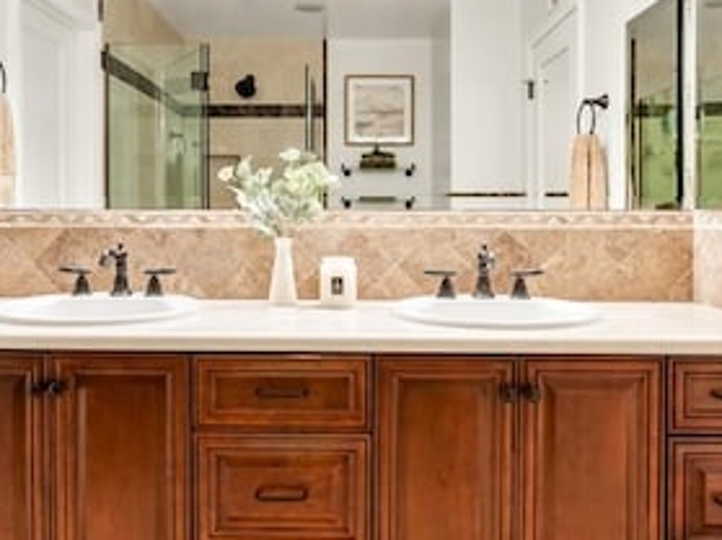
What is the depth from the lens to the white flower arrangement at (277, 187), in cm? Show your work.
Edge pixels: (244, 219), (326, 164)
Actual size parallel to the image plane ≈ 26.9 cm
Apparent size = sqrt((326 - 244)^2 + (219 - 164)^2) = 99 px
Focal length ≈ 880 px
Distance = focal length * actual size / apparent size = 880 * 26.9 / 99 = 239.1 cm
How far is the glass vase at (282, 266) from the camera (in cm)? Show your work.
Edge pixels: (282, 236), (282, 305)
Actual size parallel to the image plane ≈ 18.6 cm
Apparent size = 305 - 236 = 69 px
Distance = focal length * actual size / apparent size = 880 * 18.6 / 69 = 237.2 cm
